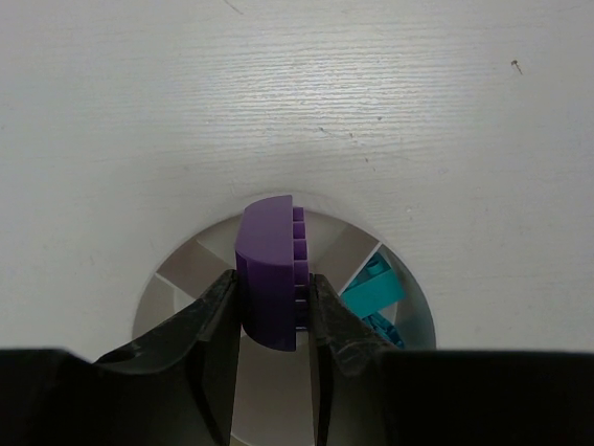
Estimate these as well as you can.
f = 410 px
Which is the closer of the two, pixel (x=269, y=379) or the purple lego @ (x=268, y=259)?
the purple lego @ (x=268, y=259)
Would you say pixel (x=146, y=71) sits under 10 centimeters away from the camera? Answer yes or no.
no
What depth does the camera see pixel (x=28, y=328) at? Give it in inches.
11.5 inches
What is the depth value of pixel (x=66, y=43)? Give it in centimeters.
25.3 centimeters
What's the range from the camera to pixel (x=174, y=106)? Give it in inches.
10.3 inches
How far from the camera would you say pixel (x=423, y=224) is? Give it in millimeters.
278 millimeters
